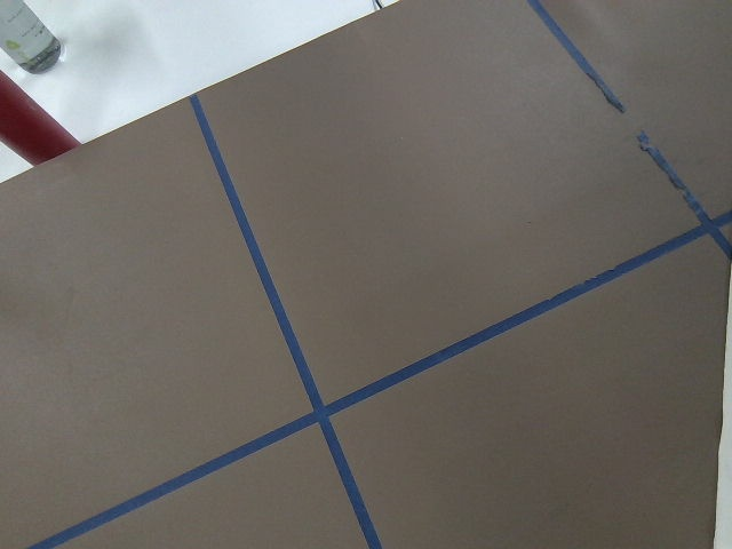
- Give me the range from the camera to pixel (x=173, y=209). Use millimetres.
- 575 millimetres
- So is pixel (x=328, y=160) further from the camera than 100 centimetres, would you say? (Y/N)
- N
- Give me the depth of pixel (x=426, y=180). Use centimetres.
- 54.9 centimetres
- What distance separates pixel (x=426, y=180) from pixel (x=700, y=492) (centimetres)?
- 36.4 centimetres
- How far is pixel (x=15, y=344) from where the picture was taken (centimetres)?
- 54.3 centimetres
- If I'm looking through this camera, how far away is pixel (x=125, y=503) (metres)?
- 0.476 metres
